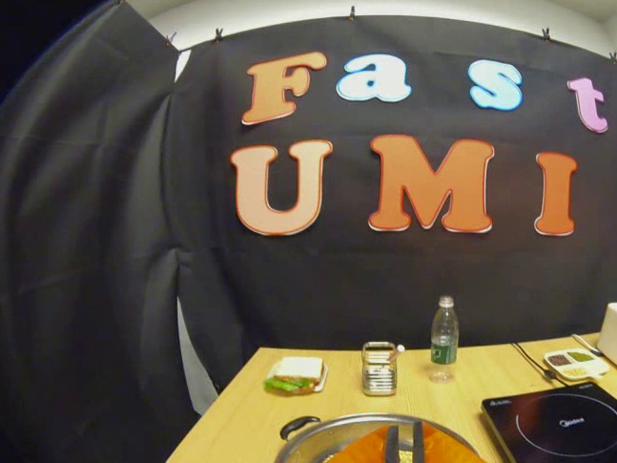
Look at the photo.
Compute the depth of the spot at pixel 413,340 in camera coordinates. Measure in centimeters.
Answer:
85 cm
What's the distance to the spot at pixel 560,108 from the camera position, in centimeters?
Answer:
61 cm
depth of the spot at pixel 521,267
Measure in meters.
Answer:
0.69 m
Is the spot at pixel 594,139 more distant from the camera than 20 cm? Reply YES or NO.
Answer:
YES
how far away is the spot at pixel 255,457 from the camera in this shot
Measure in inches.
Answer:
15 in
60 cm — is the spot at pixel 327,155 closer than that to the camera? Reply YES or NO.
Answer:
NO
